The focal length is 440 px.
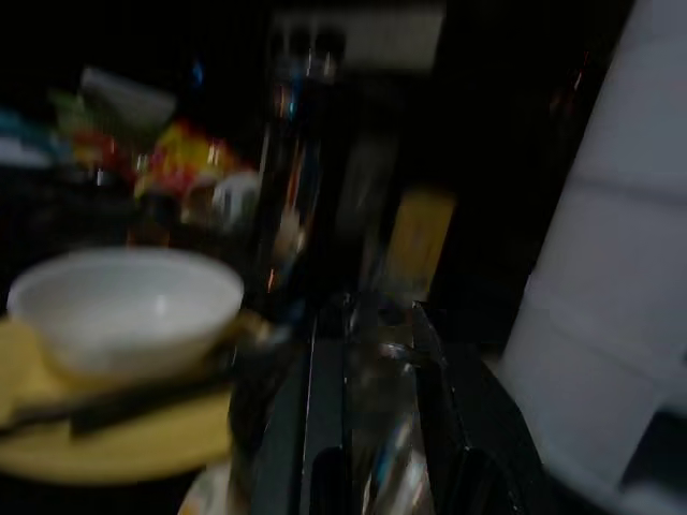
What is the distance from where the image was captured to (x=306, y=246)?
47.0 centimetres

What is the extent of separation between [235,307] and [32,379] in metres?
0.133

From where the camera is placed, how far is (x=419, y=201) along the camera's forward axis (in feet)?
1.695

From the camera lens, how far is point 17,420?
23.3 centimetres

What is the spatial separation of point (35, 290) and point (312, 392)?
1.015 ft

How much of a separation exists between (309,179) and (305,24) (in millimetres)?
461

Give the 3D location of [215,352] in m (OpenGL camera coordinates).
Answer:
(-0.099, -0.080, -0.335)

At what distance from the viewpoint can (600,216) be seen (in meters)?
0.300

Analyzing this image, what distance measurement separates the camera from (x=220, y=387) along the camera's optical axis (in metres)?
0.303

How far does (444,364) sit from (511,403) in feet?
0.043

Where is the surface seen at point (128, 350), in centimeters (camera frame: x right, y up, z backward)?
(-13.0, -6.1, -26.4)

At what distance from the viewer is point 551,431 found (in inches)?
11.97

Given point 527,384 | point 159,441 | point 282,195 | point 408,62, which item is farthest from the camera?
point 408,62

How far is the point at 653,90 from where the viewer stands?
0.279 meters

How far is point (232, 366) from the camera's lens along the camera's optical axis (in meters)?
0.316

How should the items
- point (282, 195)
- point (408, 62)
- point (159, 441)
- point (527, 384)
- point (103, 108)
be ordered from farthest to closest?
point (103, 108), point (408, 62), point (282, 195), point (527, 384), point (159, 441)

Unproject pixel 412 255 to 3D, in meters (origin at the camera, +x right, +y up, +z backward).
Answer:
(0.083, -0.008, -0.526)

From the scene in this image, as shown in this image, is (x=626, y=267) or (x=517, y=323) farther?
(x=517, y=323)

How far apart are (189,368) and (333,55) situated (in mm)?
591

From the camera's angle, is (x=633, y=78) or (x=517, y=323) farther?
(x=517, y=323)

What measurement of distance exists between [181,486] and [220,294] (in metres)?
0.154

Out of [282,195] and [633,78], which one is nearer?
[633,78]

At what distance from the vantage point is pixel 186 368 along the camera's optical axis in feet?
1.008
